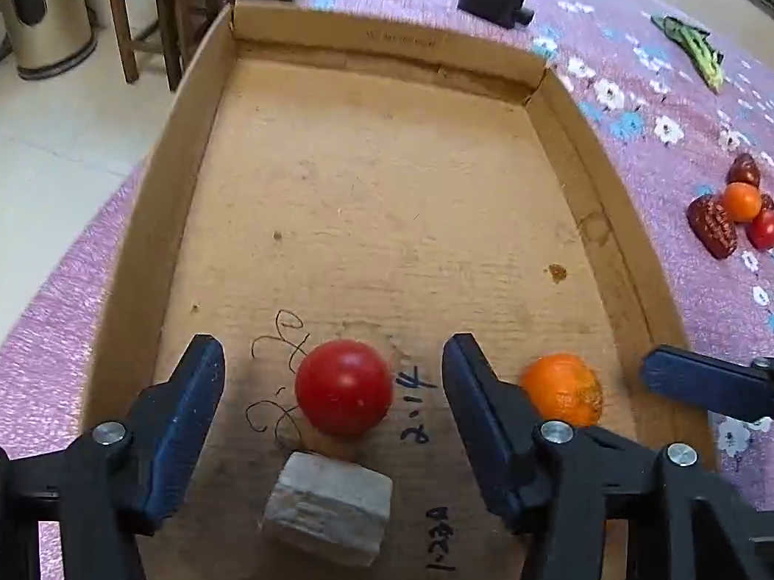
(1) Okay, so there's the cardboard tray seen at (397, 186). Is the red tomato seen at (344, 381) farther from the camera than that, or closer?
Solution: Closer.
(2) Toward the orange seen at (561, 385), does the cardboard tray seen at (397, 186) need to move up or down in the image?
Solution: Down.
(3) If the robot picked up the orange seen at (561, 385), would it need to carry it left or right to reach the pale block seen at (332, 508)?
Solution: Left.
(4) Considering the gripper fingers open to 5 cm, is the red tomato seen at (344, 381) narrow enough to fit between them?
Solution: Yes.
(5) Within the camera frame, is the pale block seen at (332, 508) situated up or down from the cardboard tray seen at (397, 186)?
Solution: Down.
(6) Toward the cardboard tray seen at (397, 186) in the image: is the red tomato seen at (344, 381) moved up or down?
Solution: Up.
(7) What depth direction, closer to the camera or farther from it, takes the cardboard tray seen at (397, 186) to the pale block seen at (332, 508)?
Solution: Closer.
